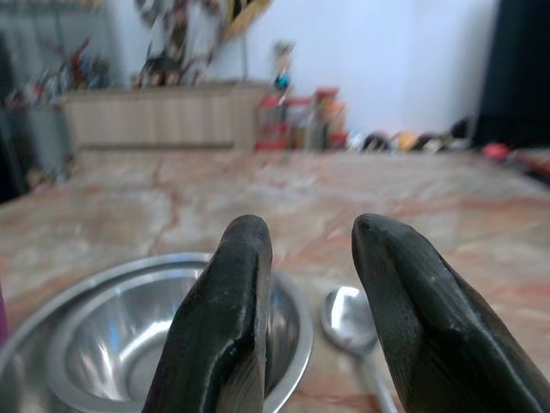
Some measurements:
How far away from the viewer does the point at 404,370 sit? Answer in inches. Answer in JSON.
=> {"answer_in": 2.7}
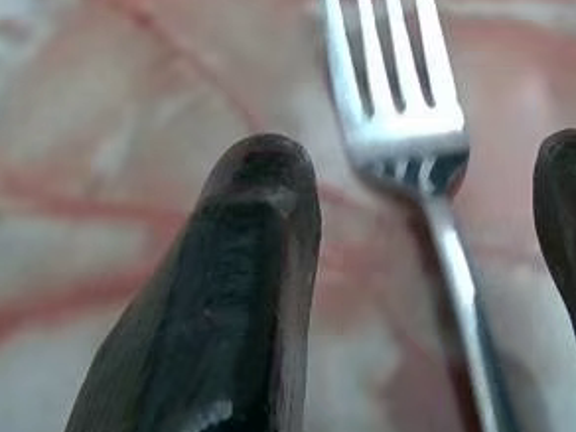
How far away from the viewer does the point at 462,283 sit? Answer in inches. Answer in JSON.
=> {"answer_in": 5.1}
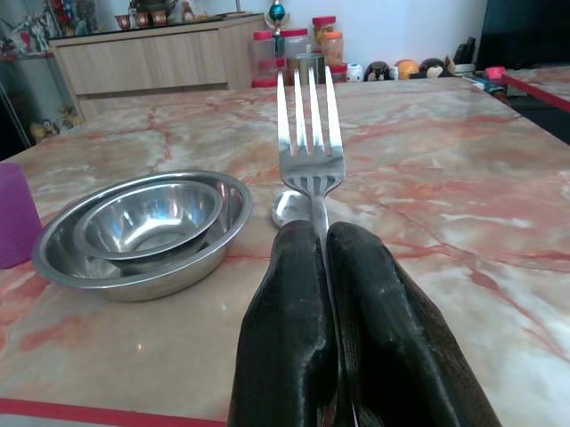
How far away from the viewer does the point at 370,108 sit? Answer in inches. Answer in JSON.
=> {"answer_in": 27.3}
